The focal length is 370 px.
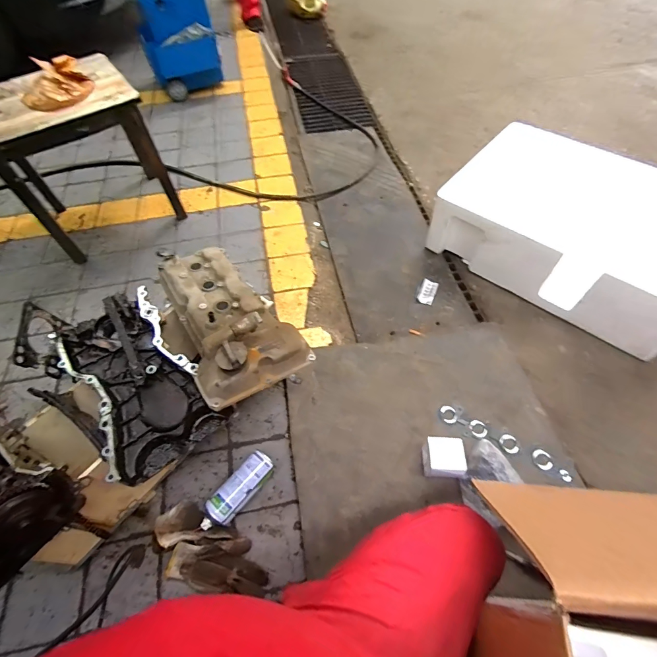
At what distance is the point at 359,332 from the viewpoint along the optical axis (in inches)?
44.24

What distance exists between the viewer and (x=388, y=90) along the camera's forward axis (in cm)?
204.3

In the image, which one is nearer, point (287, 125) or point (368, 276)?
point (368, 276)

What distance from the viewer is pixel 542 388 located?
97.8cm

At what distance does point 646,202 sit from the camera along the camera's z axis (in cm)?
110.0

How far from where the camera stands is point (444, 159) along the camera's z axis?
1.589 m

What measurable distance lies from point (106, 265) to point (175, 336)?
24.55 inches

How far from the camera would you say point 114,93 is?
108.6 centimetres

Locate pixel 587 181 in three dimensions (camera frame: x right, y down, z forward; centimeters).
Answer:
(80.4, -45.6, 116.1)

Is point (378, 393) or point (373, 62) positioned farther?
point (373, 62)

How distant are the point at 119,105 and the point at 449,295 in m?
1.128

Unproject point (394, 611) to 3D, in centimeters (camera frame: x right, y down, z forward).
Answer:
(8.4, 36.0, 47.5)

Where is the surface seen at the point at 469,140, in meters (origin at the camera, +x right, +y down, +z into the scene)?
(0.624, -0.830, 1.648)

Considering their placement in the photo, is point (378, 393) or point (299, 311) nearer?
point (378, 393)

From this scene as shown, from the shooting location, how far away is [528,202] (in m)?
1.128

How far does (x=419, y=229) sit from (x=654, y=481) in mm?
936

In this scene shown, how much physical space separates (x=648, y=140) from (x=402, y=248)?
1.408 meters

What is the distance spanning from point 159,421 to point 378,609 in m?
0.486

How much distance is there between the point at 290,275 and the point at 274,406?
46.2 centimetres

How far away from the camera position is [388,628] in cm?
46.8

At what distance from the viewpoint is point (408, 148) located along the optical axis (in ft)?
5.454

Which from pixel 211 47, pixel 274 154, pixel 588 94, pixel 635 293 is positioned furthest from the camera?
pixel 588 94

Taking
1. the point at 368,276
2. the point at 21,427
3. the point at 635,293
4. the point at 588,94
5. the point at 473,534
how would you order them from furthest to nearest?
the point at 588,94 > the point at 368,276 > the point at 635,293 > the point at 21,427 > the point at 473,534
